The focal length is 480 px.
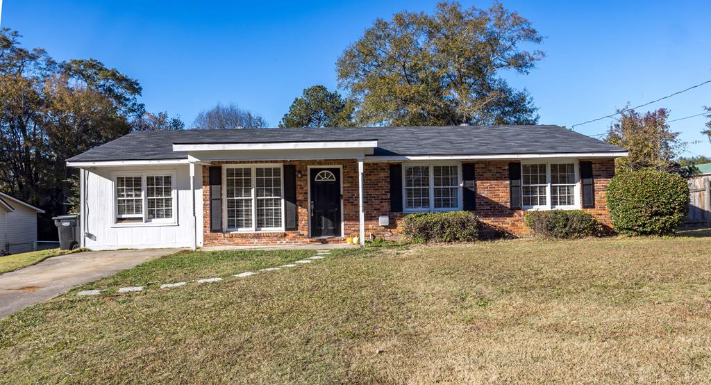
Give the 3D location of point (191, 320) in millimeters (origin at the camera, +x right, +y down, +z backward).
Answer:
(-1808, 1409, -5332)

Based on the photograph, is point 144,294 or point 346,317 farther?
point 144,294

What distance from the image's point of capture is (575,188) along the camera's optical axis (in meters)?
13.8

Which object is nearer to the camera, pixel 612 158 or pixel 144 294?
pixel 144 294

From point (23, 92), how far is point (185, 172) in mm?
19601

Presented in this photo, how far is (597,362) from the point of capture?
375cm

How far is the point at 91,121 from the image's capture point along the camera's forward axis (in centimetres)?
2798

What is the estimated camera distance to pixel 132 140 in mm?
15086

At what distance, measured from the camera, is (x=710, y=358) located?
3732 mm

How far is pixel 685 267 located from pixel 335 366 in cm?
648

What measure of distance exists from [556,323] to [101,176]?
12.7 meters

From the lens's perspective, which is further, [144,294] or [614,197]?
[614,197]

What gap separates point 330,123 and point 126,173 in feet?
95.9

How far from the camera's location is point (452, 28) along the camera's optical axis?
28.0 metres

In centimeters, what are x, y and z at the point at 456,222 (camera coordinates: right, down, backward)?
(263, 77, -1254)

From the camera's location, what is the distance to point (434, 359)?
3.94 m

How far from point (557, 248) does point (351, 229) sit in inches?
211

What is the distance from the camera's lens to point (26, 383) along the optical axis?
12.0 feet

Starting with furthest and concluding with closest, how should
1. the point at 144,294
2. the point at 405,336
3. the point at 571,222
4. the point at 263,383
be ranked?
the point at 571,222
the point at 144,294
the point at 405,336
the point at 263,383

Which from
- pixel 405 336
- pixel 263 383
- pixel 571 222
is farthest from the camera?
pixel 571 222

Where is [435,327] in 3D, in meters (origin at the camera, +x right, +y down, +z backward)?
(0.80, 1.35, -4.81)

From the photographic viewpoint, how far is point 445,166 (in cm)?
1380

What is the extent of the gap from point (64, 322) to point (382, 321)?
3.61m
